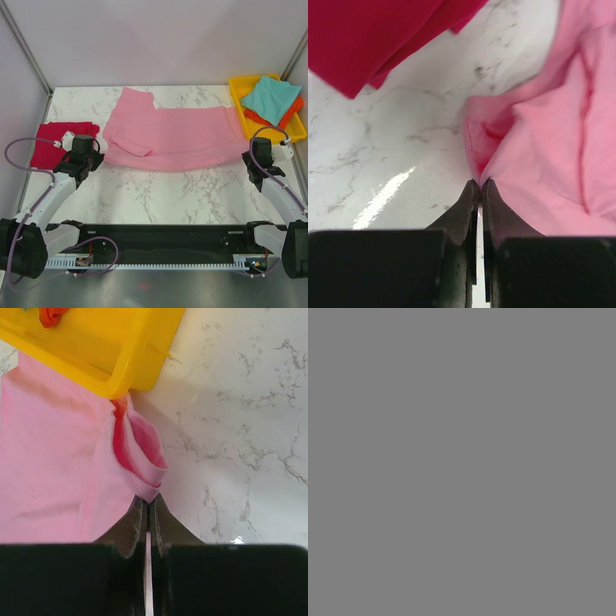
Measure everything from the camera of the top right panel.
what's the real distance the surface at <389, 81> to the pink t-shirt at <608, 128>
21.3 cm
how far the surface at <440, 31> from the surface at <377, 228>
Best guess: 14.3 cm.
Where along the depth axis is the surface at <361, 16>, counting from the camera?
Looks like 10.7 cm.
